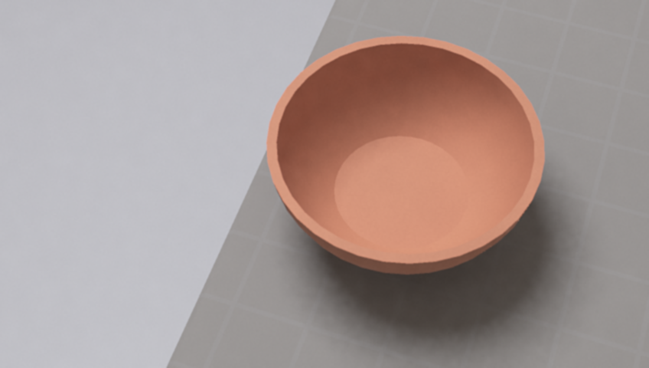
Is the bowl at (x=405, y=153) nearer the camera than the point at (x=298, y=67) is? Answer yes or no. yes
How much farther into the scene does the point at (x=303, y=60) lie than the point at (x=505, y=204) (centimeters)? Reply in plain English. My estimate is 122.0 cm.
Estimate how far from the lens the point at (x=361, y=20) is. [centimeters] Reply in plain English. Estimated at 39.9 cm.
The point at (x=288, y=73) or the point at (x=625, y=41), farther from camera? Reply in plain English. the point at (x=288, y=73)
How far off is the point at (x=147, y=225) from whoever took this picture (centimeters)? Reply in plain English. Roughly 141.2 cm from the viewpoint.
I want to know how far the point at (x=625, y=41) is from the bowl at (x=405, y=153). [centimeters] Reply in plain English. Somewhere around 9.4 cm.
